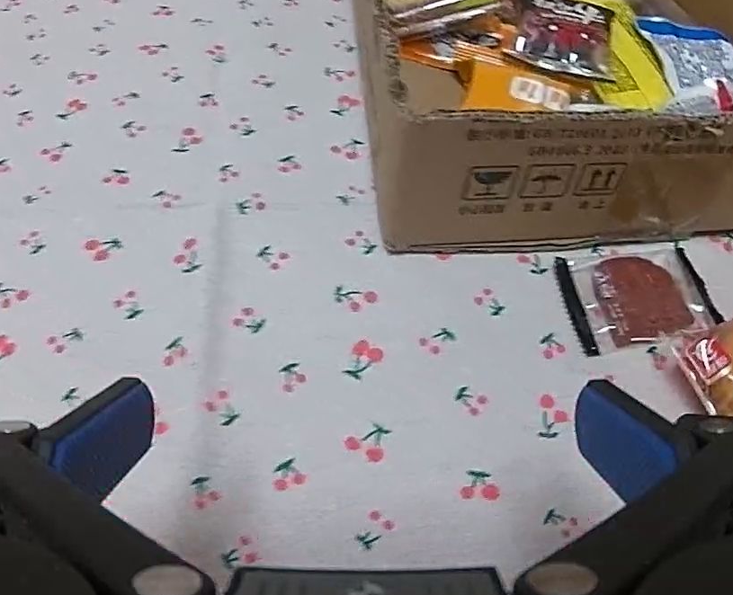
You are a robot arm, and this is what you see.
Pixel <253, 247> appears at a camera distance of 11.1 inches.
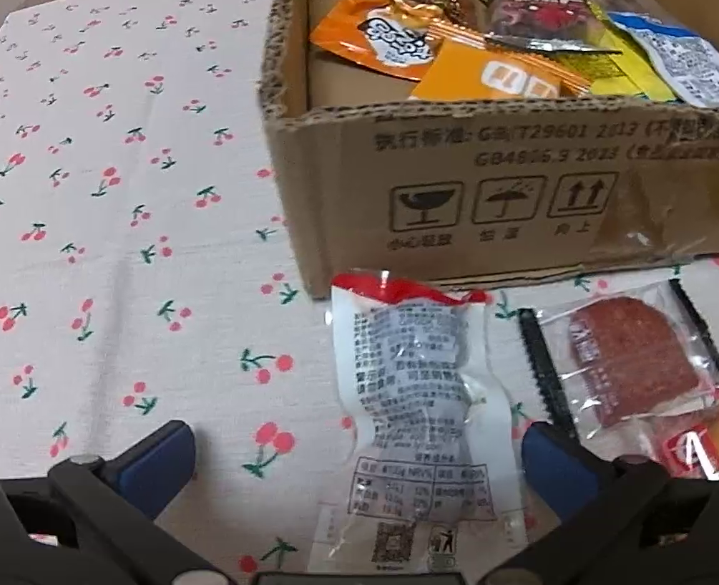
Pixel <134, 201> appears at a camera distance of 8.3 inches.
